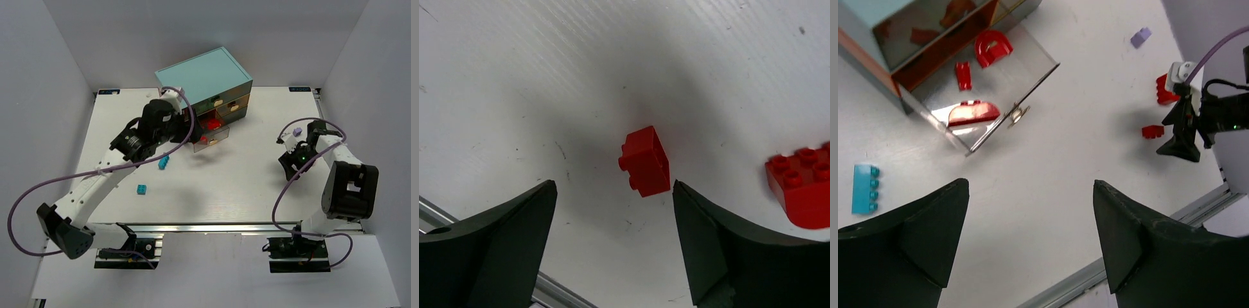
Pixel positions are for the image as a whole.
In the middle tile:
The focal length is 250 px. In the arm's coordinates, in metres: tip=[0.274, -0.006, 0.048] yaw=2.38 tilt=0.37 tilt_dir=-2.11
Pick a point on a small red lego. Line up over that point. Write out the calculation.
Small red lego: pixel (645, 160)
Where the gripper would land: (620, 154)
Offset right in the image ≈ 0.017 m
Offset up in the image ≈ 0.015 m (measured in the arm's xy plane; from this camera angle, the point appears below the landing spot)
Image right, in the arm's axes = (cos(yaw), sin(yaw)) = (cos(2.38), sin(2.38)) = (-0.724, 0.690)
Image up, in the arm's axes = (-sin(yaw), cos(yaw)) = (-0.690, -0.724)
Move = offset right × image right + offset up × image up = 0.017 × (-0.724, 0.690) + 0.015 × (-0.690, -0.724) = (-0.023, 0.001) m
Goal = tip + move = (0.274, -0.006) + (-0.023, 0.001) = (0.251, -0.005) m
Length of the move = √((-0.023)² + 0.001²) = 0.023 m
Already lined up (within 0.02 m)? 0.023 ≥ 0.02, so no
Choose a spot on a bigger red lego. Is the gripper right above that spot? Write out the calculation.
Bigger red lego: pixel (803, 183)
Where the gripper would land: (620, 154)
Offset right in the image ≈ 0.110 m
Offset up in the image ≈ 0.004 m
Image right, in the arm's axes = (cos(yaw), sin(yaw)) = (cos(2.38), sin(2.38)) = (-0.724, 0.690)
Image up, in the arm's axes = (-sin(yaw), cos(yaw)) = (-0.690, -0.724)
Move = offset right × image right + offset up × image up = 0.110 × (-0.724, 0.690) + 0.004 × (-0.690, -0.724) = (-0.082, 0.073) m
Goal = tip + move = (0.274, -0.006) + (-0.082, 0.073) = (0.192, 0.067) m
Length of the move = √((-0.082)² + 0.073²) = 0.110 m
Lined up (within 0.02 m)? 0.110 ≥ 0.02, so no
